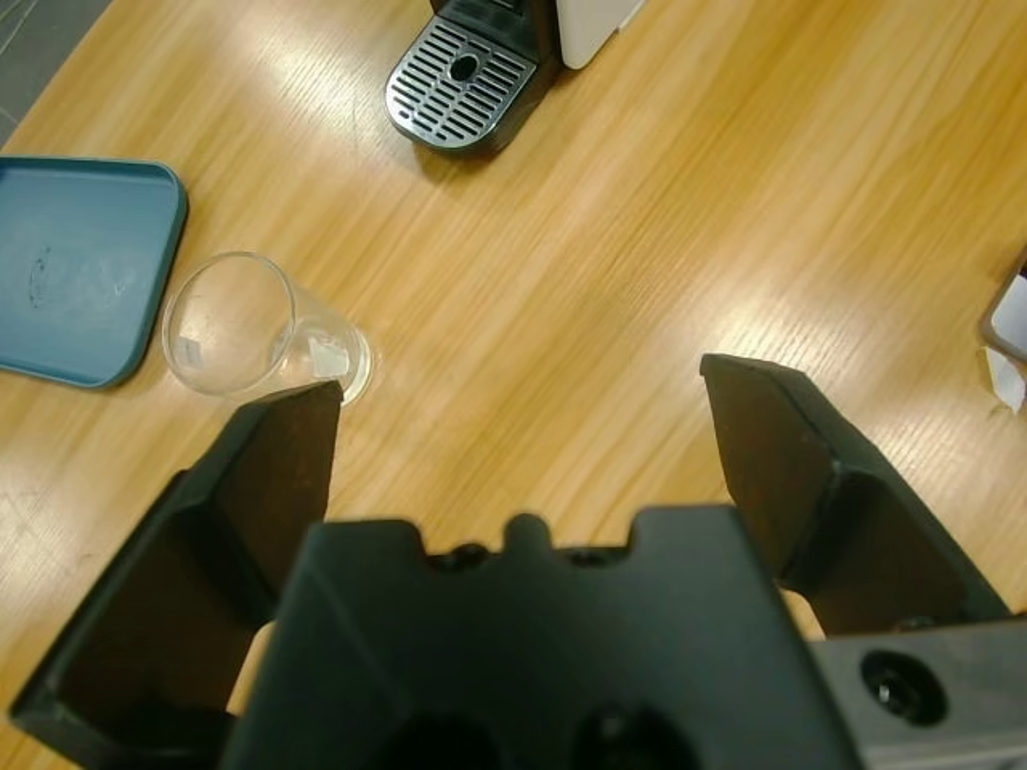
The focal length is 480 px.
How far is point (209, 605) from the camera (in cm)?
7.6
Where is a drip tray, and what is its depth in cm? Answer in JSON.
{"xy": [451, 89], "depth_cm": 29.2}
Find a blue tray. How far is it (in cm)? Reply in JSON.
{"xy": [90, 228], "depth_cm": 35.6}
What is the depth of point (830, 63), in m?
0.28
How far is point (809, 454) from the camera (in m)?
0.08
